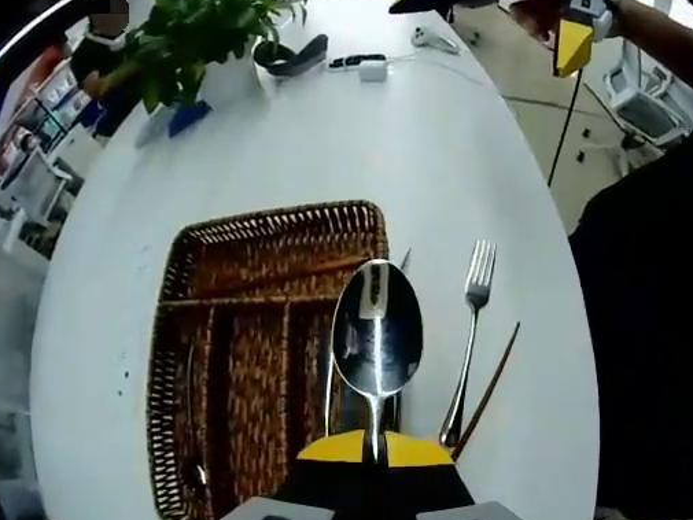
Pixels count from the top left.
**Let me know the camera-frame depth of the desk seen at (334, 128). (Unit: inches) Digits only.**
16.7

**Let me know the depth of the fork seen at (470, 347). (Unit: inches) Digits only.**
9.7

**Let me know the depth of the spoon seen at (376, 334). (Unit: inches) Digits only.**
4.7

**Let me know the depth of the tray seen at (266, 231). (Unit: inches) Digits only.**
12.9

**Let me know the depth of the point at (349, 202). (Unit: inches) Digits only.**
11.1

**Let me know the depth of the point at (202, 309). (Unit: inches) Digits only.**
10.9

